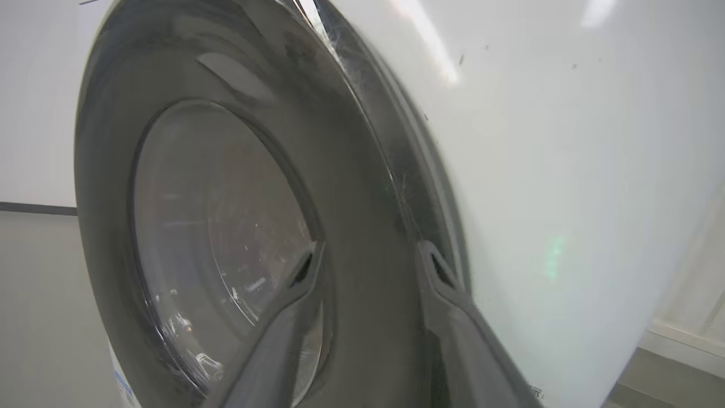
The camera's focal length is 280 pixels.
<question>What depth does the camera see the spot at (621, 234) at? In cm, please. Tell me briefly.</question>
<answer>Roughly 11.8 cm from the viewpoint.</answer>
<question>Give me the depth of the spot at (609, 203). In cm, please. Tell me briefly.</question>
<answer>11.8 cm from the camera.</answer>
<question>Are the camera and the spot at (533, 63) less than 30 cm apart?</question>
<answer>yes</answer>
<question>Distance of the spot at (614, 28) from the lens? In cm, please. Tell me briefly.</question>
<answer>Roughly 10.6 cm from the viewpoint.</answer>
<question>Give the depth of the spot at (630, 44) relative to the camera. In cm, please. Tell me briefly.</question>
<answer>Close to 10.4 cm.</answer>
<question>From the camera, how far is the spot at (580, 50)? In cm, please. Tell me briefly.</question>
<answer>Looks like 11.3 cm.</answer>
